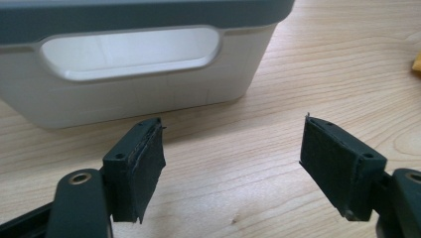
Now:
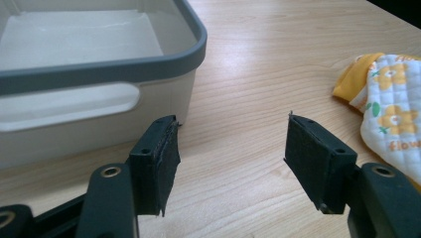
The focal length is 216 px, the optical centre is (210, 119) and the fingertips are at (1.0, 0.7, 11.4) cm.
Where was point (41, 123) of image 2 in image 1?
[110, 75]
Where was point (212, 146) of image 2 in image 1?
[280, 118]
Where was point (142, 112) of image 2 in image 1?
[214, 71]
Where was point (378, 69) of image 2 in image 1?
out of view
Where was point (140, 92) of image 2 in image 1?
[219, 44]
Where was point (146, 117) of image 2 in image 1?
[217, 78]
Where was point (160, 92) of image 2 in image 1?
[239, 47]
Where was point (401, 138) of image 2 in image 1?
out of view
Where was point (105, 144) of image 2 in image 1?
[167, 107]
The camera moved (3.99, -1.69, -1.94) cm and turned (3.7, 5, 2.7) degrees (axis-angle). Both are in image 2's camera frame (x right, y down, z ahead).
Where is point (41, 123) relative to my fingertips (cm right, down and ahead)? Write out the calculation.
Same point in image 1: (110, 75)
Lens distortion: small
Corrected for the turn = (110, 75) rotated by (-3.7, -5, -2.7) degrees = (86, 93)
Disparity in x = 86 - 41 = 45 px
Pixels from centre = 86 - 210 = -124 px
Depth = (focal length * move right - pixels from centre * move ahead) / disparity = (216 * 3.99 - (-124) * (-1.94)) / 45 = (861.84 - 240.56) / 45 = 621.28 / 45 = 13.8 cm
Right of the camera = (x - centre x) * depth / focal length = (41 - 210) * 13.8 / 216 = -10.8 cm
Down from the camera = (y - centre y) * depth / focal length = (123 - 119) * 13.8 / 216 = 0.3 cm
From the fingertips = (right, down, depth) - fingertips = (-10.8, 0.3, 13.8) - (1.0, 0.7, 11.4) = (-11.8, -0.4, 2.4) cm
Would the fingertips close on that exact spot? no
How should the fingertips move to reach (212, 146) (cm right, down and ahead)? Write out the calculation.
Same point in image 1: (280, 118)
Lens distortion: small
Corrected for the turn = (280, 118) rotated by (-3.7, -5, -2.7) degrees = (260, 129)
Disparity in x = 260 - 212 = 48 px
Pixels from centre = 260 - 210 = 50 px
Depth = (focal length * move right - pixels from centre * move ahead) / disparity = (216 * 3.99 - 50 * (-1.94)) / 48 = (861.84 - (-97)) / 48 = 958.84 / 48 = 20.0 cm
Right of the camera = (x - centre x) * depth / focal length = (212 - 210) * 20.0 / 216 = 0.2 cm
Down from the camera = (y - centre y) * depth / focal length = (146 - 119) * 20.0 / 216 = 2.5 cm
From the fingertips = (right, down, depth) - fingertips = (0.2, 2.5, 20.0) - (1.0, 0.7, 11.4) = (-0.8, 1.8, 8.6) cm
Would the fingertips close on that exact spot? no
